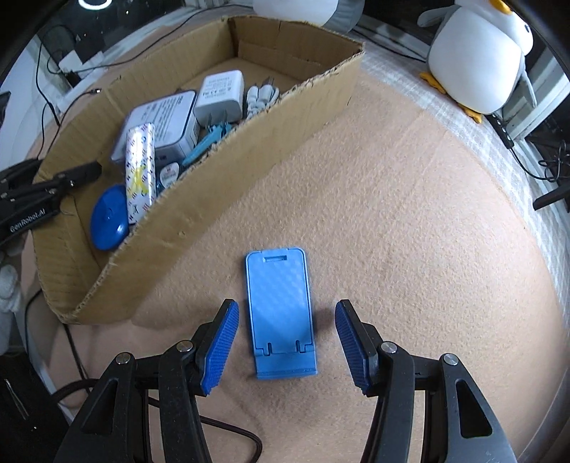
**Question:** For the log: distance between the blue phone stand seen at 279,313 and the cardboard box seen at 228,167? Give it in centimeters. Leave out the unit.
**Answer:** 8.4

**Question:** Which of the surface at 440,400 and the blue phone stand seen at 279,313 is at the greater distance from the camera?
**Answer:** blue phone stand seen at 279,313

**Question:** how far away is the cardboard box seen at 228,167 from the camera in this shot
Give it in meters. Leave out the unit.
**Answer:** 0.096

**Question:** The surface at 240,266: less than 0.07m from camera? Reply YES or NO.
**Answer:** NO

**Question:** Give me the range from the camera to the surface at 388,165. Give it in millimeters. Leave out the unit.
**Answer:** 151

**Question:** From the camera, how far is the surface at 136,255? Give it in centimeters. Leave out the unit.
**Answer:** 8.2

